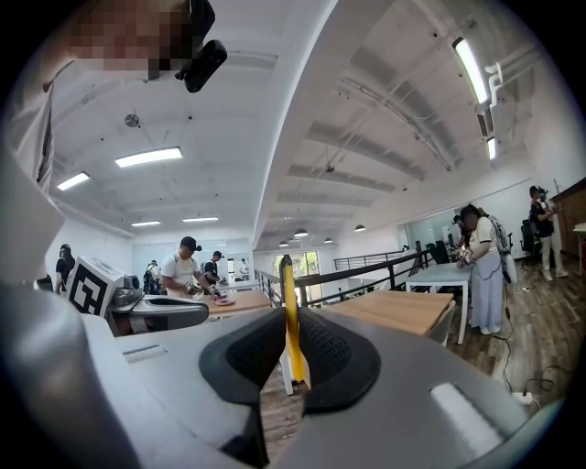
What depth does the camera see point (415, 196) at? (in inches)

166.1 inches

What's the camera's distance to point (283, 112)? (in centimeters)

82.9 centimeters

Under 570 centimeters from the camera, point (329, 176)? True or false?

true

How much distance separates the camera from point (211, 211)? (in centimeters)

499.5 centimeters

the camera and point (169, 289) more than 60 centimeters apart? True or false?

true

